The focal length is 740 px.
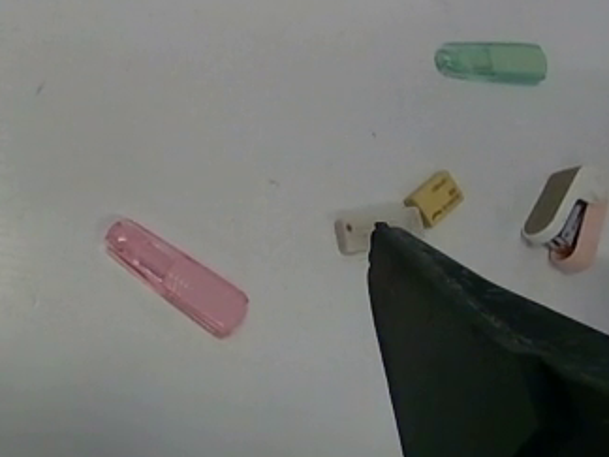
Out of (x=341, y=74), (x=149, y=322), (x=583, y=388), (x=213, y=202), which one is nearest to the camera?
(x=583, y=388)

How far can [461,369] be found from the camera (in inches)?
4.04

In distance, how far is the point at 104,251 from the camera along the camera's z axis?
14.89 inches

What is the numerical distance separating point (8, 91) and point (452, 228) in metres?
0.281

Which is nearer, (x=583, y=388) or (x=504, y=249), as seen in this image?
(x=583, y=388)

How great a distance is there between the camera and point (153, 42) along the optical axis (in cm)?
40.7

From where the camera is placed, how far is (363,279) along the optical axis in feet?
1.472

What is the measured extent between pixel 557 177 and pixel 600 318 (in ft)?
0.320

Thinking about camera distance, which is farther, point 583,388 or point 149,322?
point 149,322

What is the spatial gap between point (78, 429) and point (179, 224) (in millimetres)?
116

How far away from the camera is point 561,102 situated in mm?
543

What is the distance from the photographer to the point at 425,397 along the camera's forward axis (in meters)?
0.118

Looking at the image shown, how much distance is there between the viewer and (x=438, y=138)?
1.605 ft

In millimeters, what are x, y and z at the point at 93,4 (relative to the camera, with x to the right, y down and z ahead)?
(-118, -125, 392)

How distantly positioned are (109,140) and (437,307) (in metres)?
0.308

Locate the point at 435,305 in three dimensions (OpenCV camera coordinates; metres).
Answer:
(0.018, 0.011, 0.112)

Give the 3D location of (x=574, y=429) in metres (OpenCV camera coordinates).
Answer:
(0.025, 0.018, 0.075)

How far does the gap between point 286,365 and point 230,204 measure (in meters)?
0.094

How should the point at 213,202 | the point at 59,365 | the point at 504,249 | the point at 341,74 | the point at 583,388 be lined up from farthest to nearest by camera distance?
1. the point at 504,249
2. the point at 341,74
3. the point at 213,202
4. the point at 59,365
5. the point at 583,388

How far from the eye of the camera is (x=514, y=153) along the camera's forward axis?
0.516 meters

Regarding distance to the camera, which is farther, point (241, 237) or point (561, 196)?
point (561, 196)

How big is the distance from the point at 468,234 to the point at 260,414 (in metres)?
0.179

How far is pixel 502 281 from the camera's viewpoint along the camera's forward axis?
49.6 centimetres
